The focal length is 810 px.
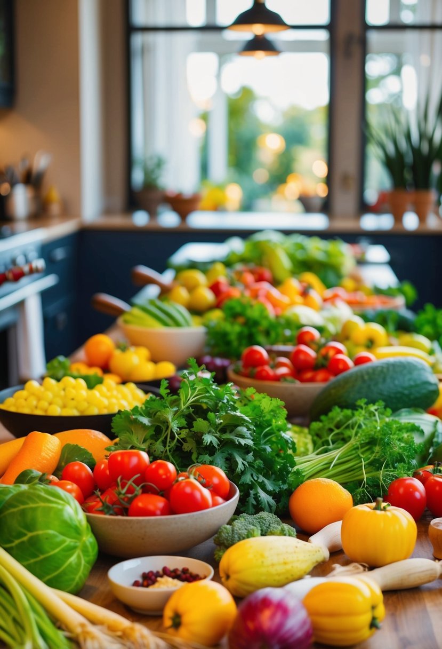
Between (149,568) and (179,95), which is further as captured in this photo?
(179,95)

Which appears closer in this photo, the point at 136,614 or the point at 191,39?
the point at 136,614

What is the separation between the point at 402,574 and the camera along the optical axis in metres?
1.17

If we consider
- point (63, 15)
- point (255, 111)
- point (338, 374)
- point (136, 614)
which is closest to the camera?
point (136, 614)

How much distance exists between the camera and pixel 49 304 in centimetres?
535

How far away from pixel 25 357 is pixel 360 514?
3.64 m

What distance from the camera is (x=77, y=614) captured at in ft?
3.30

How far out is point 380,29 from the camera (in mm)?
6133

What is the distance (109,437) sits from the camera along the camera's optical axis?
1.66m

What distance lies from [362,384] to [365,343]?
61cm

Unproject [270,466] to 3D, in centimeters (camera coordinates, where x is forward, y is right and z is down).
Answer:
(138, 8, 24)

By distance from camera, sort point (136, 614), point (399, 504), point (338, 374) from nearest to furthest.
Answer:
point (136, 614) < point (399, 504) < point (338, 374)

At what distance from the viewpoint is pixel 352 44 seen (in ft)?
20.1

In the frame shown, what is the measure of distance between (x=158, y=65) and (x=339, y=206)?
179 cm

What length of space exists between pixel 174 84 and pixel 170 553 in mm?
5571

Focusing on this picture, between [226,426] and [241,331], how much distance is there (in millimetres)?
1068

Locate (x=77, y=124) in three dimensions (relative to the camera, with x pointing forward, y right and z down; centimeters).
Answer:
(579, -102, -142)

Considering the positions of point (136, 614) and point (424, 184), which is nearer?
point (136, 614)

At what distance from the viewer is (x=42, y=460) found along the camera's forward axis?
1360mm

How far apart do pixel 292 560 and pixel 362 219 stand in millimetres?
5297

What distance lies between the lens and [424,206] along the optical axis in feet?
19.4

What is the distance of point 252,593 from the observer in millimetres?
1016

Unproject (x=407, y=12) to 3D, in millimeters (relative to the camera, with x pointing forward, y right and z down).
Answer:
(6133, 1410, -2359)
